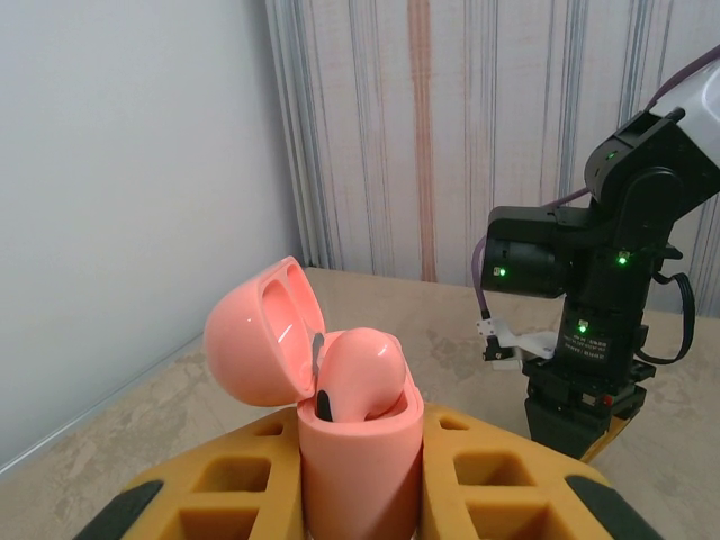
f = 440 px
**Would you say the point at <466, 205> sits under 100cm away from the camera? Answer yes or no.**
Yes

**how far away is the charging case near <360, 456> from the camera in this shot**
Roughly 6.7cm

**depth of the lid near <264, 332>**
Roughly 7.2cm

**what is distance of the point at <449, 475> to the camera**
Roughly 6.6cm

**Along the viewing direction, how far away is the point at <91, 425>?**
Roughly 50.7cm

**How much depth separates the point at <279, 477> from the point at <555, 230>?**
Roughly 26.5cm

**distance the charging case near <360, 456> and the lid near <264, 332>**
Roughly 2.5cm

**Say the depth of the point at <277, 291>.**
Roughly 8.6cm

